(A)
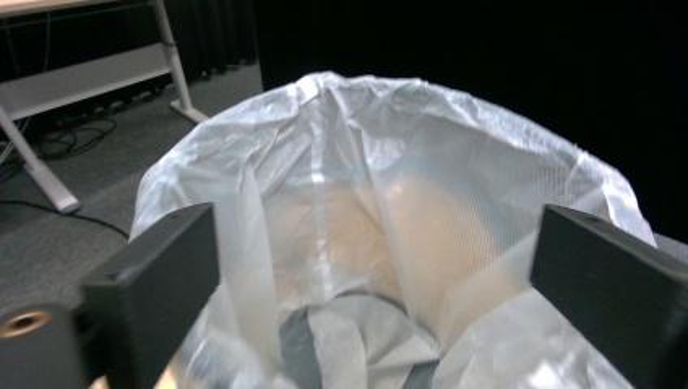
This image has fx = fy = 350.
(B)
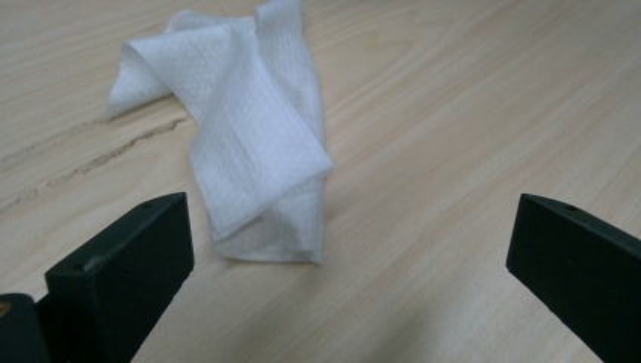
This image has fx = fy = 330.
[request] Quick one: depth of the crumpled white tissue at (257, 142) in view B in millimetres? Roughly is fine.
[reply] Estimated at 128 mm.
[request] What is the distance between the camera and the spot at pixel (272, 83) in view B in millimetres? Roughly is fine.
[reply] It's 137 mm away.
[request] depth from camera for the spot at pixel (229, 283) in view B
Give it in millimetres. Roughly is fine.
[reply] Approximately 125 mm.
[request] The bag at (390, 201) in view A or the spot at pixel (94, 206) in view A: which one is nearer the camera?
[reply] Pretty sure it's the bag at (390, 201) in view A.
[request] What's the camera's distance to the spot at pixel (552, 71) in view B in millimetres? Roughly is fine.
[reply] The spot at pixel (552, 71) in view B sits about 197 mm away.
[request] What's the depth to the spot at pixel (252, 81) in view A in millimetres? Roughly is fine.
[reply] It's roughly 2354 mm from the lens.
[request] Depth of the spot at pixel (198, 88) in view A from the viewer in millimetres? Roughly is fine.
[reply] Roughly 2257 mm.
